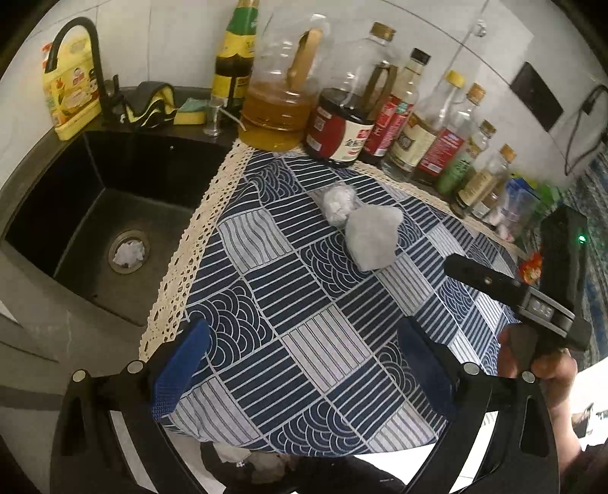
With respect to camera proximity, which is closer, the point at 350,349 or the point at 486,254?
the point at 350,349

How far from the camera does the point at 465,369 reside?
65 mm

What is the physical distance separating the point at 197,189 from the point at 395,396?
48.3 cm

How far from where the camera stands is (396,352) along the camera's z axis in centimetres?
24.9

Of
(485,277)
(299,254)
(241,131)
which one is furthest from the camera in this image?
(241,131)

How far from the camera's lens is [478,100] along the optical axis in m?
0.264

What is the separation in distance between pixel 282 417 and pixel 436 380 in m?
0.170

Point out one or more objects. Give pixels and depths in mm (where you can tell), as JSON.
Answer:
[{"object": "large crumpled white tissue", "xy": [374, 238], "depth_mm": 270}, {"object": "sponge", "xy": [189, 116], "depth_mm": 340}, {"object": "blue patterned cloth", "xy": [304, 304], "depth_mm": 250}, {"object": "yellow detergent bottle", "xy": [70, 99]}, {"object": "black tap", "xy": [97, 58]}, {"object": "smaller clear plastic wad", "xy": [338, 201]}]

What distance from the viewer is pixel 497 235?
0.462 meters

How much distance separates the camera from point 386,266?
0.933ft

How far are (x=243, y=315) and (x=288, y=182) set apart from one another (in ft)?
0.668

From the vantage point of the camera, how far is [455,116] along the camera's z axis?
30.8 cm

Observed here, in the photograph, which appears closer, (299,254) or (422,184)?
(299,254)

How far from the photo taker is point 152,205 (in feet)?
1.505

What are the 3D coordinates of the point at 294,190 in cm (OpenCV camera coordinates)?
(-1.5, -9.2, 33.3)

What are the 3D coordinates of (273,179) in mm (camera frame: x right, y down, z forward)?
(-46, -107, 326)

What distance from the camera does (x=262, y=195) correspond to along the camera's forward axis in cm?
30.6

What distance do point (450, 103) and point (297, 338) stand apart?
16.79 inches
